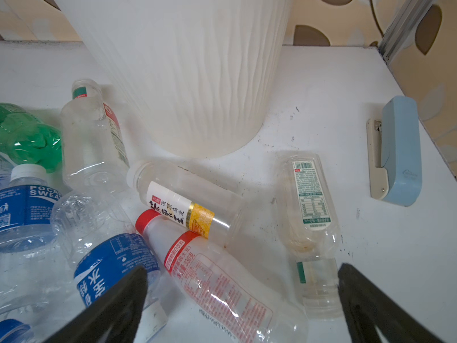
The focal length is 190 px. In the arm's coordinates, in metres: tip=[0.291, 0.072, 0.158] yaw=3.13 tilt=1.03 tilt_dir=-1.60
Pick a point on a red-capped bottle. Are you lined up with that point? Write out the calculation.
Red-capped bottle: at (214, 276)
Spot straight below the gripper: (238, 285)
Gap right in the picture ~ -0.021 m
Gap up in the picture ~ 0.007 m
Picture right, in the arm's axes = (cos(yaw), sin(yaw)) = (cos(3.13), sin(3.13)) = (-1.000, 0.012)
Picture up, in the arm's axes = (-sin(yaw), cos(yaw)) = (-0.012, -1.000)
Move = gap right * picture right + gap up * picture up = -0.021 * (-1.000, 0.012) + 0.007 * (-0.012, -1.000) = (0.021, -0.007) m
Goal = tip + move = (0.291, 0.072) + (0.021, -0.007) = (0.312, 0.065) m
Distance to move = sqrt(0.021**2 + (-0.007)**2) = 0.022 m
Lined up (within 0.02 m)? 0.022 >= 0.02, so no
